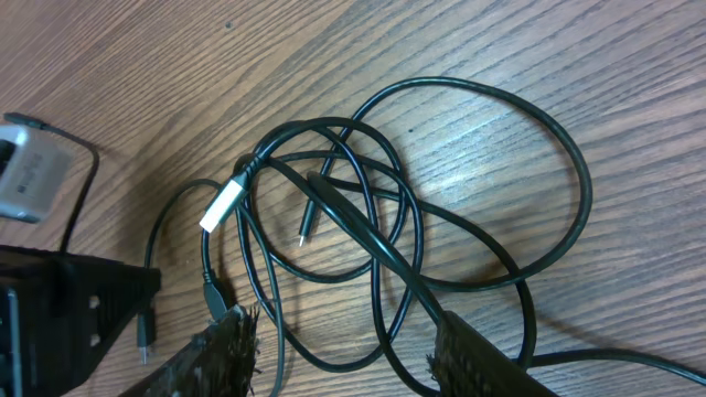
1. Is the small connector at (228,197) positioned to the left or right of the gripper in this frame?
left
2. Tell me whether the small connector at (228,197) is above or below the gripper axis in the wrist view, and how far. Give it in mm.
1 millimeter up
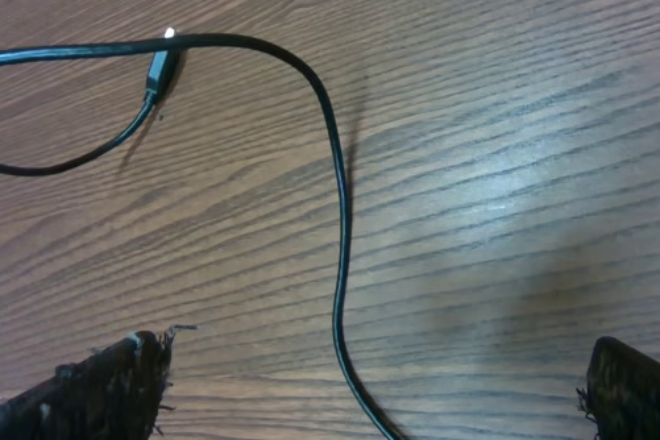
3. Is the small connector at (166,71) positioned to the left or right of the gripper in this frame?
left
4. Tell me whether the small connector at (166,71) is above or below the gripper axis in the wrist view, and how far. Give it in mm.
35 millimeters up
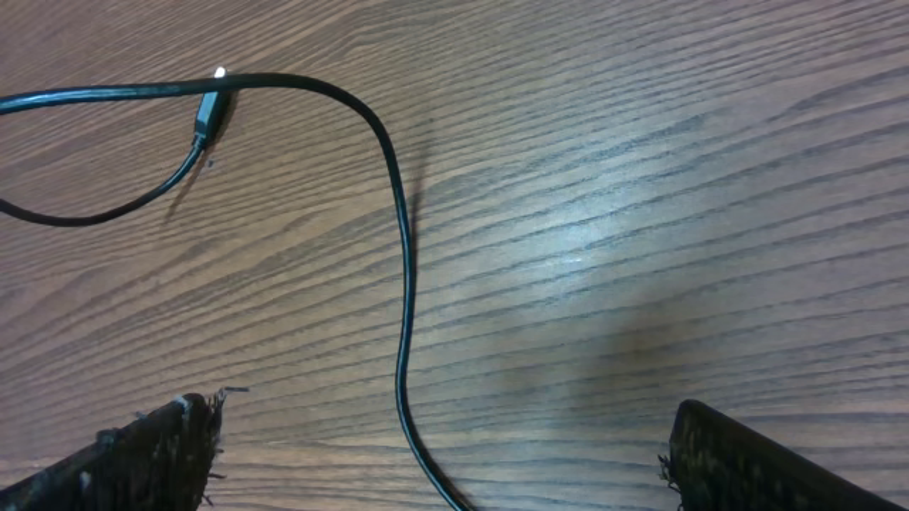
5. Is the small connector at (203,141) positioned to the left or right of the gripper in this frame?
left
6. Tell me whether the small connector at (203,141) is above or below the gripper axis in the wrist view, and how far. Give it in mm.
20 millimeters up
